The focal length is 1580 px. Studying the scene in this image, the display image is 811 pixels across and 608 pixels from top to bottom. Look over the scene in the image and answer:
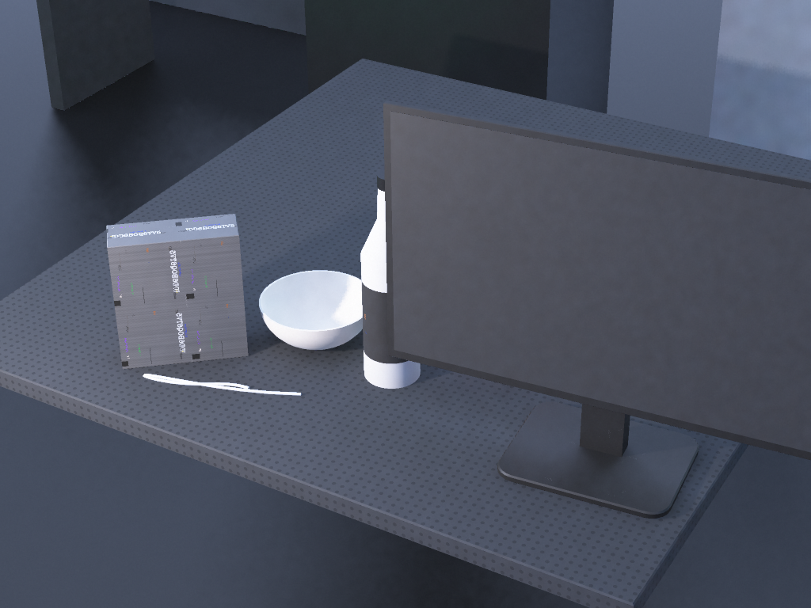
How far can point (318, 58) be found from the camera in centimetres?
364.1

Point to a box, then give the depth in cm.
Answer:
[177, 290], 209.8 cm

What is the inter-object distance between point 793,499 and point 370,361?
1213 mm

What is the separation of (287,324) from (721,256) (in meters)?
0.709

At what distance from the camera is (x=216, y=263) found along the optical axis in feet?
6.843

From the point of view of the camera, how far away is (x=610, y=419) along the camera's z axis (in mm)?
1935

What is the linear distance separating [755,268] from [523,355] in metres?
0.325

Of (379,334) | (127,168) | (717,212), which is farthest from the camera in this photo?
(127,168)

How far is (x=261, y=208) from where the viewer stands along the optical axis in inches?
99.63

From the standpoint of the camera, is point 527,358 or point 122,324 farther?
point 122,324

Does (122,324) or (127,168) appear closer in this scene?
(122,324)

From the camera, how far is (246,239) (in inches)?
96.33

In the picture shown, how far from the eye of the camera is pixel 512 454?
196.3cm

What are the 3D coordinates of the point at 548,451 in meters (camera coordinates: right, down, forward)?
(0.178, 0.184, 1.968)

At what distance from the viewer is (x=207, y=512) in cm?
296.4

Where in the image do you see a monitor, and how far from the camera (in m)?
(601, 296), 1.839 m

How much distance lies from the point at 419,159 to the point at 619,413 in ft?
1.301

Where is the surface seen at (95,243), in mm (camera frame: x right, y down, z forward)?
(-479, -94, 2441)

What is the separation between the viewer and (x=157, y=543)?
2.891 meters
